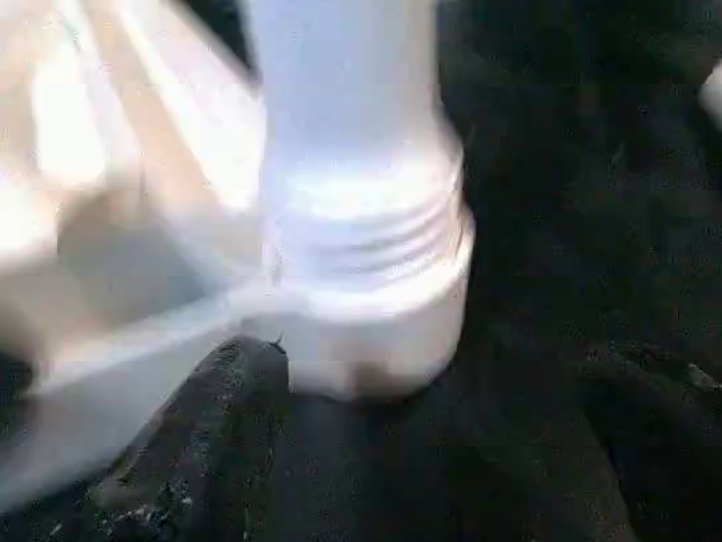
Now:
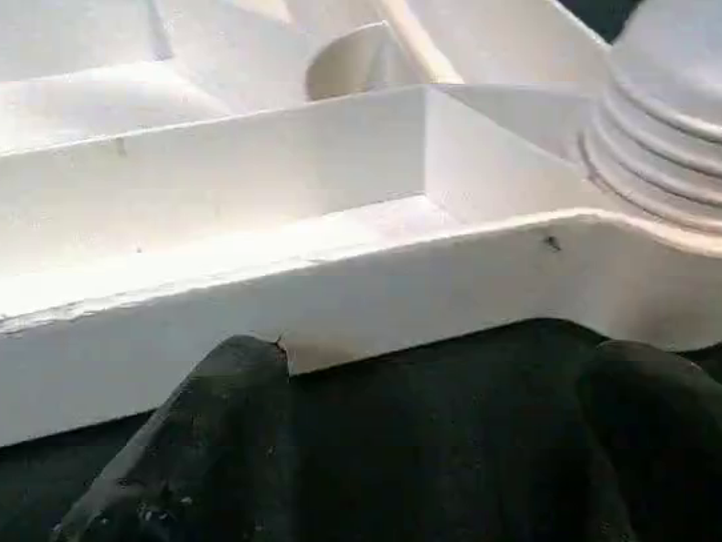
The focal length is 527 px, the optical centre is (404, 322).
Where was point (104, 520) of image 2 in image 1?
on the gripper
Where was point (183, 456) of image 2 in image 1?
on the gripper
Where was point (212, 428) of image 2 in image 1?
on the gripper
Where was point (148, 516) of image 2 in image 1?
on the gripper
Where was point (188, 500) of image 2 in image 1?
on the gripper
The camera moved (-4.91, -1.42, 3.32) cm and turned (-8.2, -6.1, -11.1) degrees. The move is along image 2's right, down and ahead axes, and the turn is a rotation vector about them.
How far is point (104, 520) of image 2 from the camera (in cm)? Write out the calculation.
Match in image 1: it moves with the camera, so can't triangulate
Depth ≈ 5.5 cm
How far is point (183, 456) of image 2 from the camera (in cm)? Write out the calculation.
Match in image 1: it moves with the camera, so can't triangulate
Depth ≈ 6.6 cm
